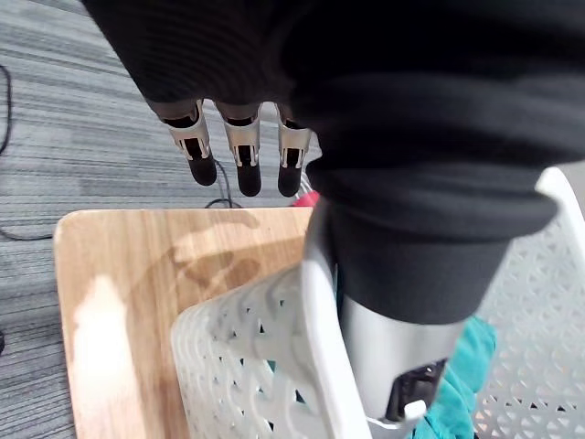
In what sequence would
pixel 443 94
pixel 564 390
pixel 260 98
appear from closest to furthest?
pixel 443 94, pixel 260 98, pixel 564 390

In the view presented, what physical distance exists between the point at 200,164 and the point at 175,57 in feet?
0.339

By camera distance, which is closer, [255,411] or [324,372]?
[324,372]

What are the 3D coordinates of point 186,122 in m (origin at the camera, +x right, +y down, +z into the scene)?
(-0.054, -0.050, 0.129)

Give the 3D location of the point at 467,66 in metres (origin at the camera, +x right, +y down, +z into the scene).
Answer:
(0.024, -0.024, 0.040)

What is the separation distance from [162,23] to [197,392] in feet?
0.460

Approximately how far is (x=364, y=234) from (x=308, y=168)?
0.023m

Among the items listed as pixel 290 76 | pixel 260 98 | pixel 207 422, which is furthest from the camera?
pixel 207 422

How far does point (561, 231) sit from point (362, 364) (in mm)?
208

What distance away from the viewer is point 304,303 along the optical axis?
65 mm

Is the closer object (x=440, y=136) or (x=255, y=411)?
(x=440, y=136)

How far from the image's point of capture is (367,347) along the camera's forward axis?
6.4 centimetres

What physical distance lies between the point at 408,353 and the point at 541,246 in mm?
201

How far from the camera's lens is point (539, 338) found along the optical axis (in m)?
0.205

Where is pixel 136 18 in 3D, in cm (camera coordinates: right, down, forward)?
(-3.6, -4.6, 6.0)

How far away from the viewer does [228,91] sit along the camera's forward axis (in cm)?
8.6

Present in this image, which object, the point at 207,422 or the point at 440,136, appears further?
the point at 207,422

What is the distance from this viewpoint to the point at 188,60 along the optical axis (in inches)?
2.86

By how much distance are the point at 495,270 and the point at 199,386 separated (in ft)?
0.418

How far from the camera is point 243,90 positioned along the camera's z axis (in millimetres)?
84

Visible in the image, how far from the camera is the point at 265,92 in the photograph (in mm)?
83

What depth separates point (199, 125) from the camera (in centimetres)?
13.9

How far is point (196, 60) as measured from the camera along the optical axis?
72mm
